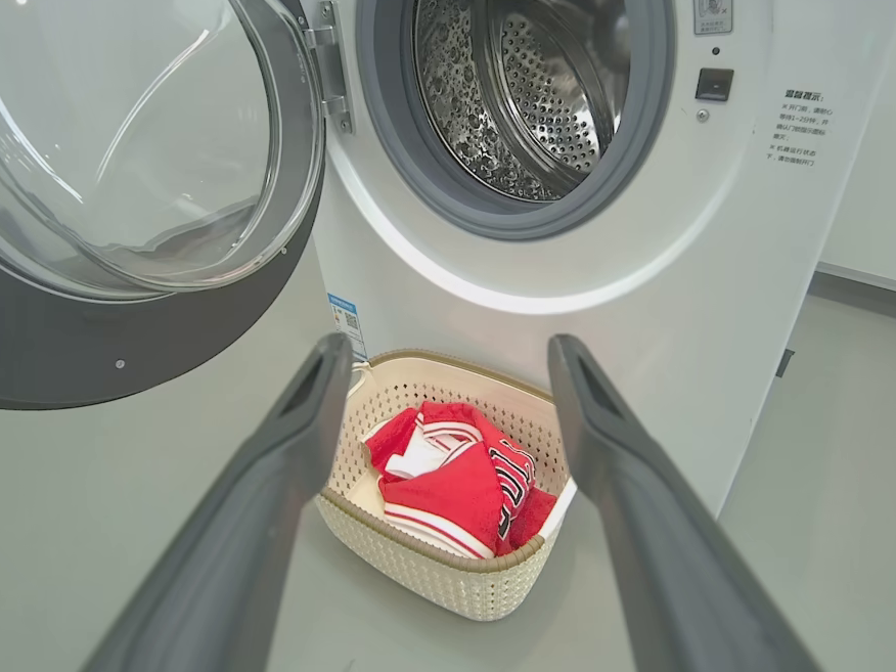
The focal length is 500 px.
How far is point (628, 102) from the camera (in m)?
0.386
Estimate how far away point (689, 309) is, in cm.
42.4
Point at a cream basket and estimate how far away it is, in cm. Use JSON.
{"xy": [478, 588], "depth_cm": 45.3}
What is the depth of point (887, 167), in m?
0.736
